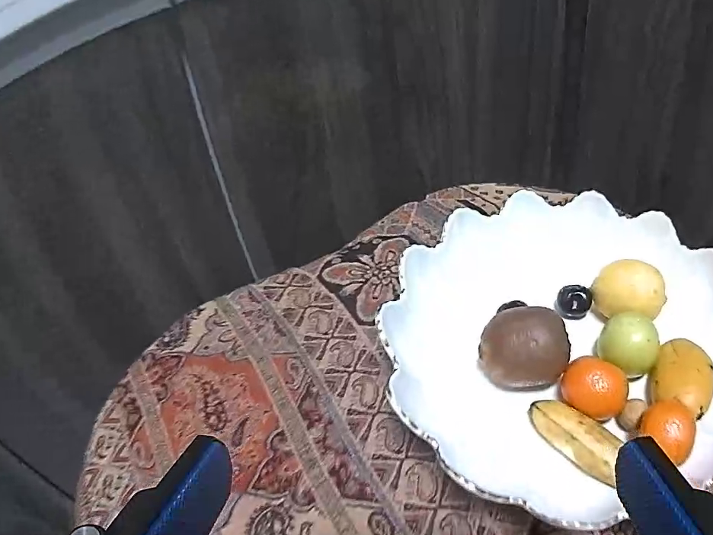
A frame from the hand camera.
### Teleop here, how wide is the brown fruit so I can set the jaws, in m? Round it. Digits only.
0.06

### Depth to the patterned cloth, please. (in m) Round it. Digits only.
0.30

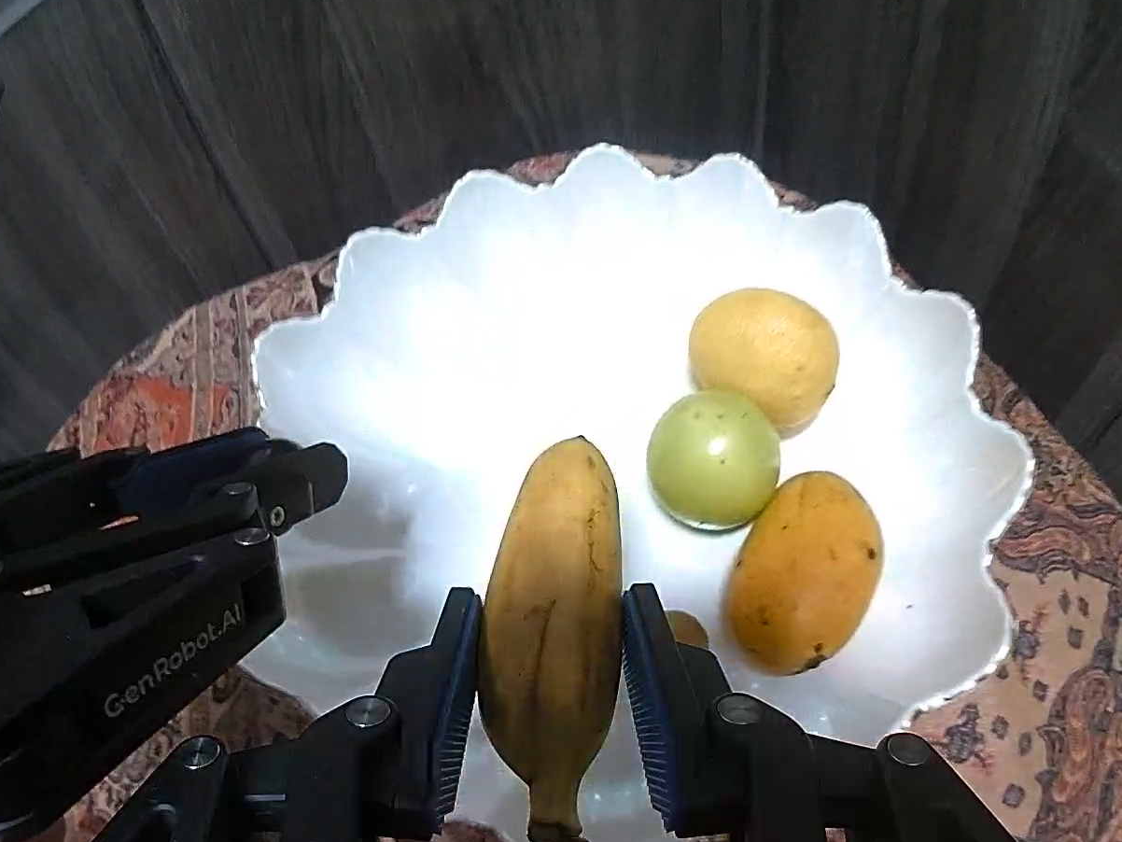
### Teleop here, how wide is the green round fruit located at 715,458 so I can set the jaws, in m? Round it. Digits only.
0.05

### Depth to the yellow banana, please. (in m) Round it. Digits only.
0.11

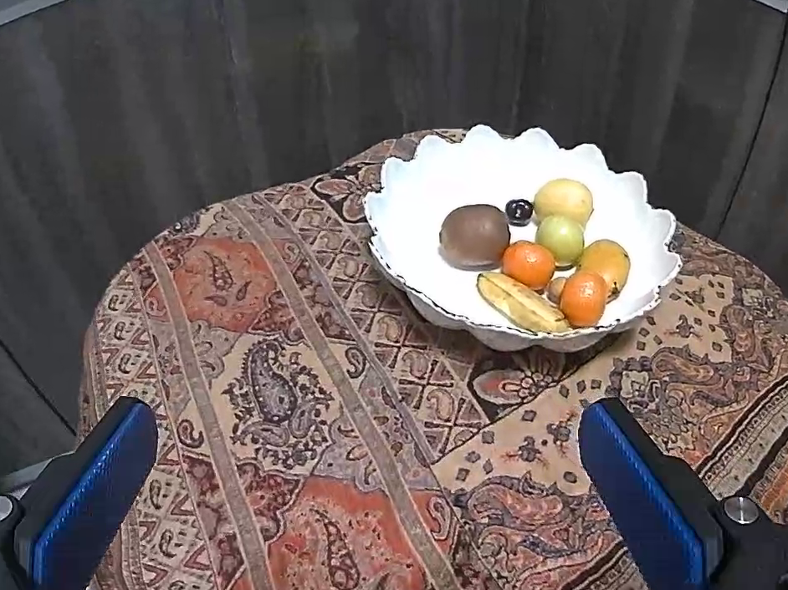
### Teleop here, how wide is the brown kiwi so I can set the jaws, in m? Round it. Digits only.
0.06

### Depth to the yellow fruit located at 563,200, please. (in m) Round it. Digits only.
0.47

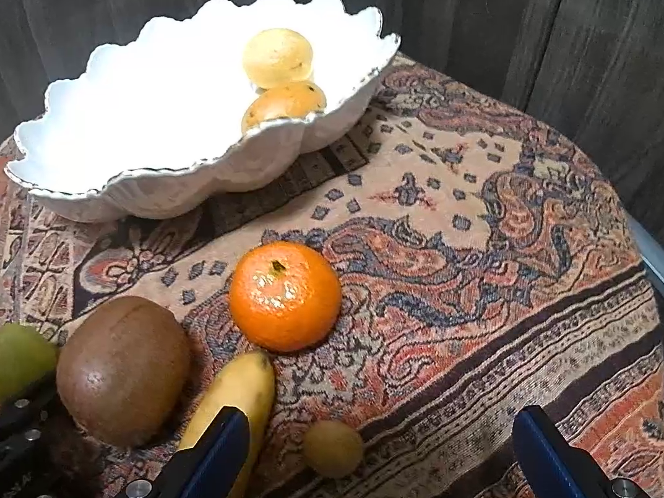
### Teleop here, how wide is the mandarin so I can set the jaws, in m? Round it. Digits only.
0.05

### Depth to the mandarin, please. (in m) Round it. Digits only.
0.14

